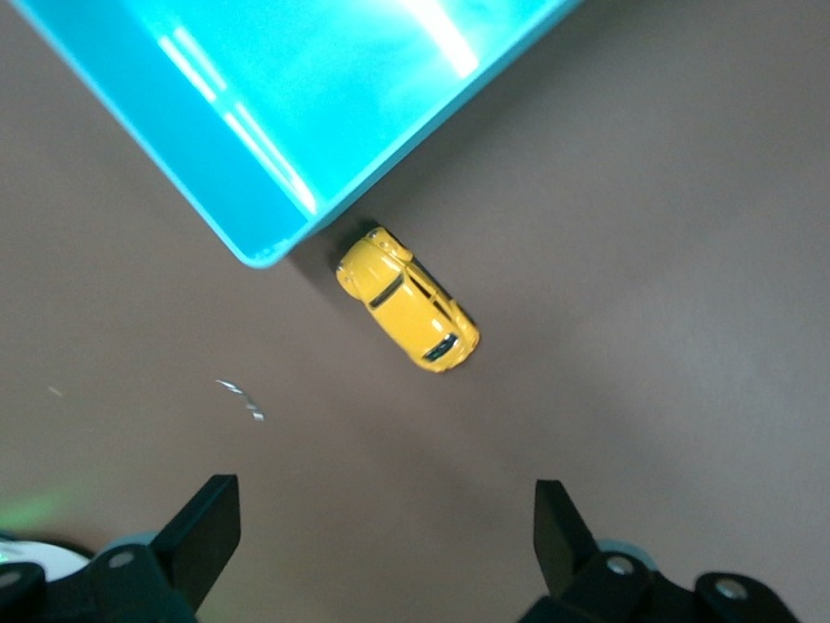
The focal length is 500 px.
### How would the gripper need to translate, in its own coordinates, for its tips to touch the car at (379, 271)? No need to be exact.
Left 1 inch, up 3 inches, forward 6 inches.

